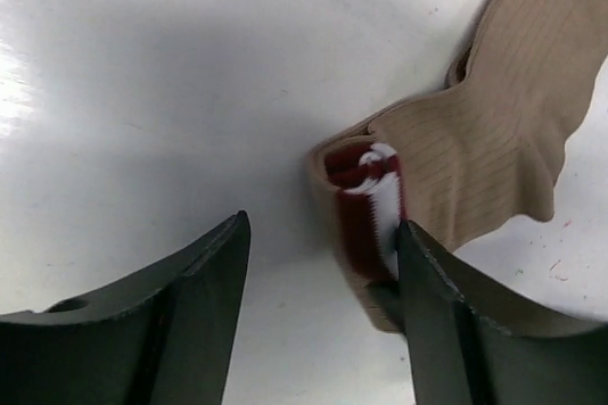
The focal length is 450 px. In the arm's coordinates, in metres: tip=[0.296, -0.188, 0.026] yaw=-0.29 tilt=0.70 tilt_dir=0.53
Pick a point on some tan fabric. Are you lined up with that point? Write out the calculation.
Tan fabric: at (481, 143)
Where the gripper would land, going straight down: (323, 227)
Offset right in the image ≈ 0.075 m
Offset up in the image ≈ 0.016 m
Image right, in the arm's axes = (cos(yaw), sin(yaw)) = (cos(-0.29), sin(-0.29)) = (0.958, -0.286)
Image up, in the arm's axes = (-sin(yaw), cos(yaw)) = (0.286, 0.958)
Move = offset right × image right + offset up × image up = 0.075 × (0.958, -0.286) + 0.016 × (0.286, 0.958) = (0.076, -0.006) m
Goal = tip + move = (0.296, -0.188) + (0.076, -0.006) = (0.372, -0.194) m
Length of the move = √(0.076² + (-0.006)²) = 0.076 m
Lined up (within 0.02 m)? 0.076 ≥ 0.02, so no
